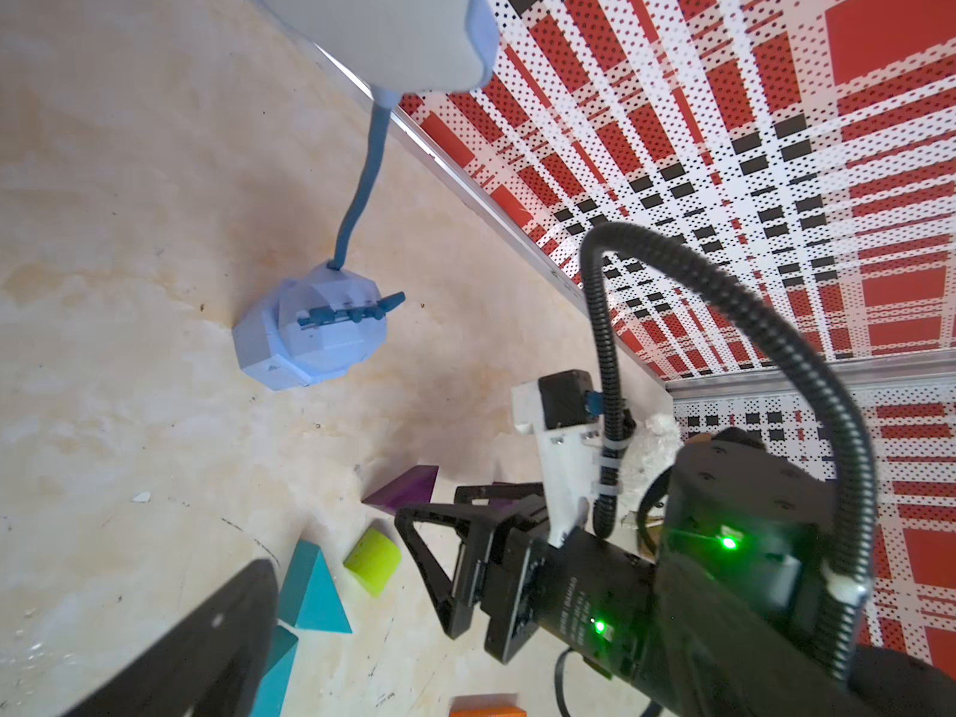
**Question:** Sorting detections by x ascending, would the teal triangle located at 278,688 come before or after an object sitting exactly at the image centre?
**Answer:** before

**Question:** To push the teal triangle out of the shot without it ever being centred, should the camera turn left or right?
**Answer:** right

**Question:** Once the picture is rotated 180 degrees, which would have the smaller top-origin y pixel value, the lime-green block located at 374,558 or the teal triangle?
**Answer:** the teal triangle

